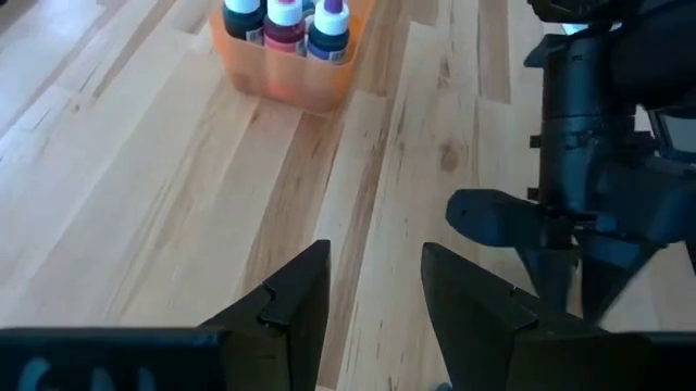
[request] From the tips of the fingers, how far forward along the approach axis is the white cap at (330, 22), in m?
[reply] Approx. 0.211m
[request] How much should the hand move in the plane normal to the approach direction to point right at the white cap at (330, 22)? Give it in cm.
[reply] 2.7cm left, then 9.2cm up
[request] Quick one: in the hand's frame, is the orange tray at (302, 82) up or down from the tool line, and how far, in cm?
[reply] 4.6cm up
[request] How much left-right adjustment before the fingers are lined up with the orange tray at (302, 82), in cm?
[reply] 5.4cm left
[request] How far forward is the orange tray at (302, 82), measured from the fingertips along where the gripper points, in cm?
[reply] Approx. 24.2cm
